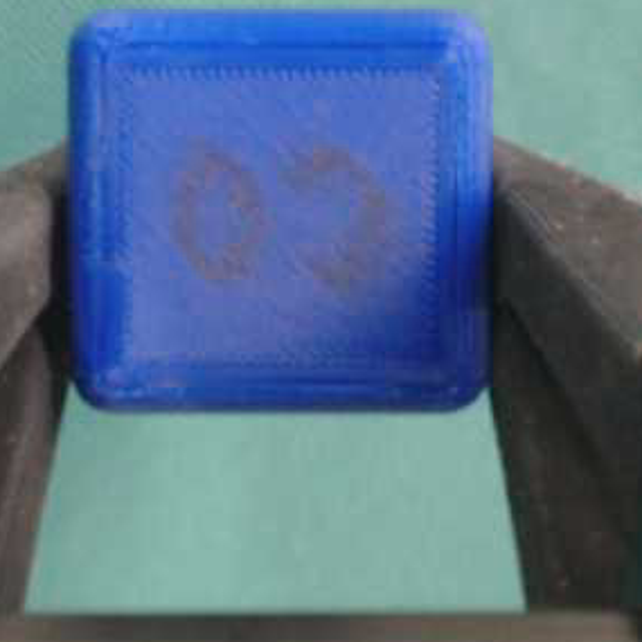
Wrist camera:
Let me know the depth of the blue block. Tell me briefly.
Roughly 13.2 centimeters from the viewpoint.
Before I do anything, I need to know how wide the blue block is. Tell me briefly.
3.9 centimeters
